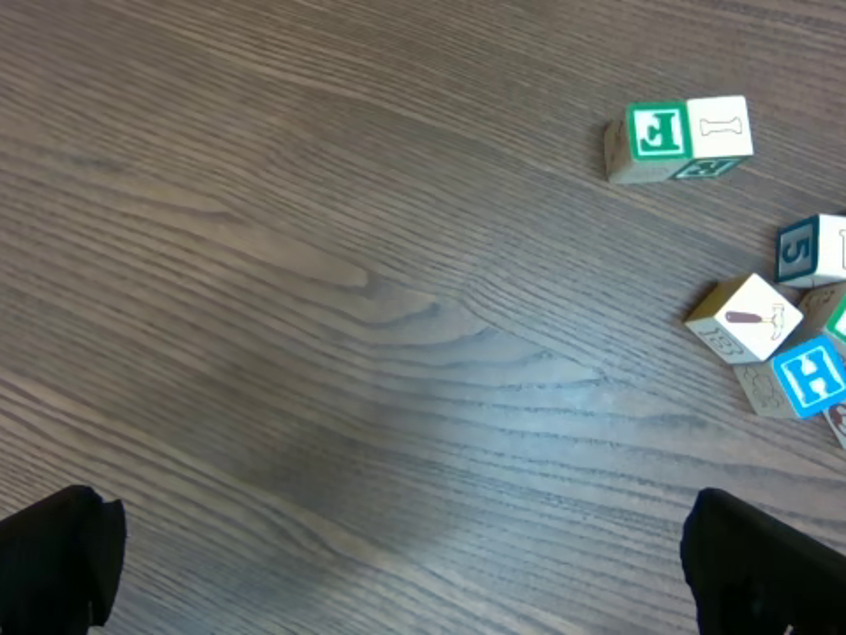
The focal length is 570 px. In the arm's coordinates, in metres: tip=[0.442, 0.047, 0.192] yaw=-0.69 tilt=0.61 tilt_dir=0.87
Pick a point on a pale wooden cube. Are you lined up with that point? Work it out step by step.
Pale wooden cube: pixel (744, 318)
Spot straight below the gripper: (376, 447)
Offset right in the image ≈ 0.171 m
Offset up in the image ≈ 0.061 m
Image right, in the arm's axes = (cos(yaw), sin(yaw)) = (cos(-0.69), sin(-0.69)) = (0.771, -0.637)
Image up, in the arm's axes = (-sin(yaw), cos(yaw)) = (0.637, 0.771)
Move = offset right · image right + offset up · image up = 0.171 · (0.771, -0.637) + 0.061 · (0.637, 0.771) = (0.171, -0.062) m
New position = tip + move = (0.442, 0.047) + (0.171, -0.062) = (0.613, -0.015) m
Distance to move = √(0.171² + (-0.062)²) = 0.182 m
Lined up (within 0.02 m)? 0.182 ≥ 0.02, so no
